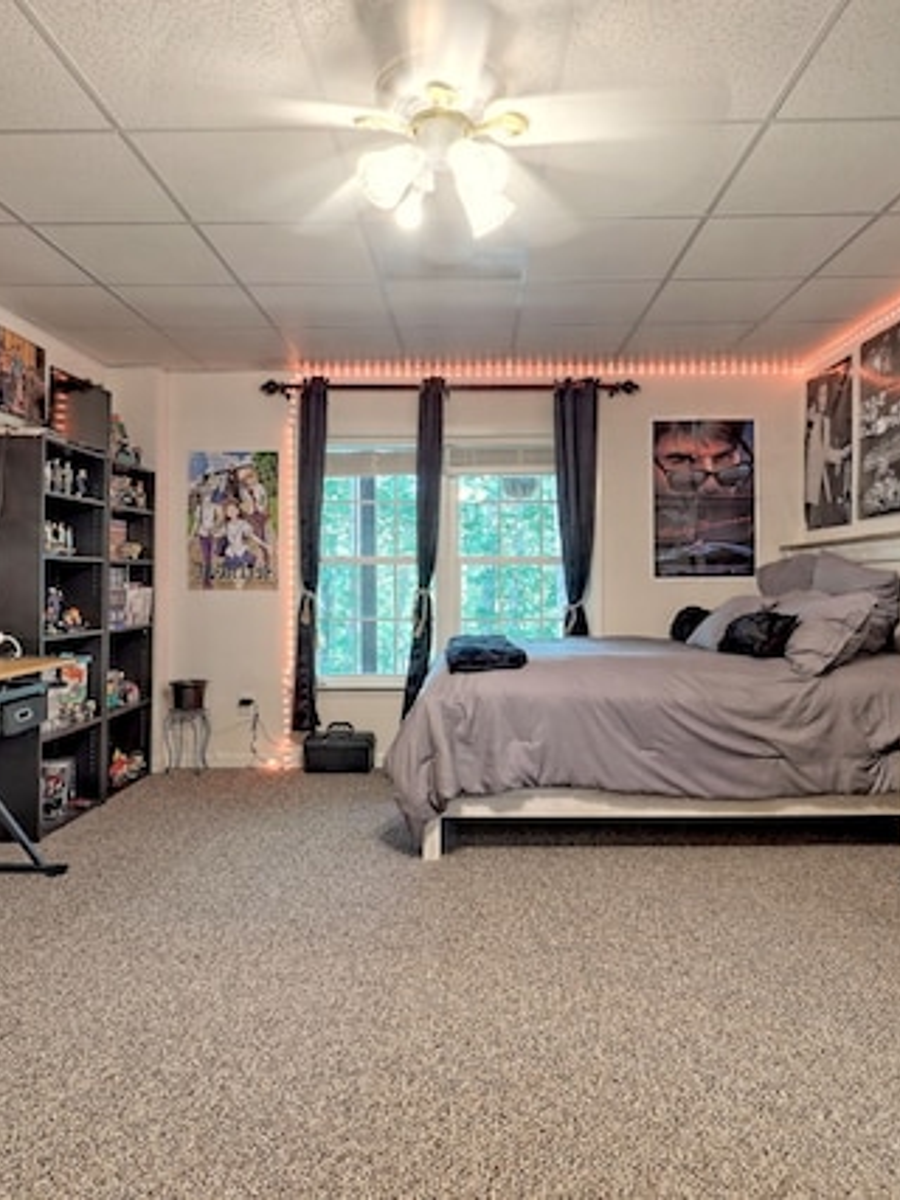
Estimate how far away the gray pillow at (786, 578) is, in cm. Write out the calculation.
Edges: (756, 582), (817, 561)
True span: about 36.0 cm
Apparent span = sqrt((817 - 756)^2 + (582 - 561)^2) = 65 px
Focal length: about 810 px
Depth = focal length * true span / apparent span = 810 * 36.0 / 65 = 448.6 cm
